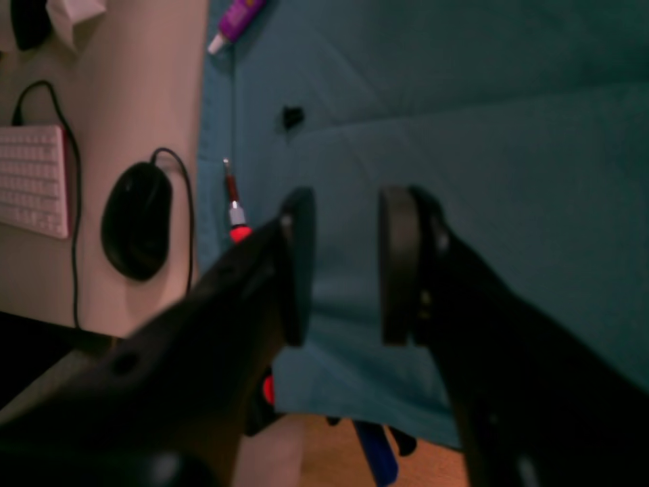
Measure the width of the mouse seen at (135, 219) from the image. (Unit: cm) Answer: 5.7 cm
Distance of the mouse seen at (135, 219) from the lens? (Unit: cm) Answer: 31.4 cm
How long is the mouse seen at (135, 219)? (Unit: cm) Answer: 10.3 cm
